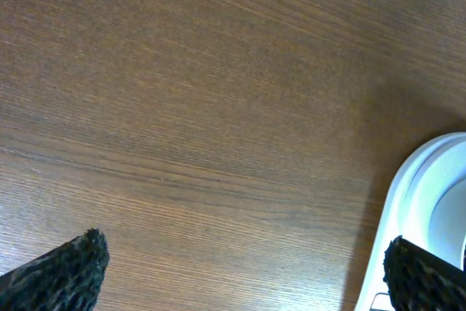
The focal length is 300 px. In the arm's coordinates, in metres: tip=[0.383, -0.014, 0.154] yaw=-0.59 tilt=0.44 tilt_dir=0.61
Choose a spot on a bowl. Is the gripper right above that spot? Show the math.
Bowl: pixel (459, 206)
Spot straight below the gripper: (218, 177)
Error right in the image ≈ 0.184 m
Error up in the image ≈ -0.018 m
Image right, in the arm's axes = (cos(yaw), sin(yaw)) = (cos(-0.59), sin(-0.59)) = (0.831, -0.556)
Image up, in the arm's axes = (-sin(yaw), cos(yaw)) = (0.556, 0.831)
Move = error right × image right + error up × image up = 0.184 × (0.831, -0.556) + (-0.018) × (0.556, 0.831) = (0.143, -0.117) m
Target = tip + move = (0.383, -0.014) + (0.143, -0.117) = (0.526, -0.131) m
Distance to move = √(0.143² + (-0.117)²) = 0.185 m
Lined up (within 0.02 m)? 0.185 ≥ 0.02, so no
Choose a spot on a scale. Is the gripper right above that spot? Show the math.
Scale: pixel (461, 155)
Spot straight below the gripper: (218, 177)
Error right in the image ≈ 0.206 m
Error up in the image ≈ 0.020 m
Image right, in the arm's axes = (cos(yaw), sin(yaw)) = (cos(-0.59), sin(-0.59)) = (0.831, -0.556)
Image up, in the arm's axes = (-sin(yaw), cos(yaw)) = (0.556, 0.831)
Move = error right × image right + error up × image up = 0.206 × (0.831, -0.556) + 0.020 × (0.556, 0.831) = (0.182, -0.098) m
Target = tip + move = (0.383, -0.014) + (0.182, -0.098) = (0.565, -0.112) m
Distance to move = √(0.182² + (-0.098)²) = 0.207 m
Lined up (within 0.02 m)? 0.207 ≥ 0.02, so no
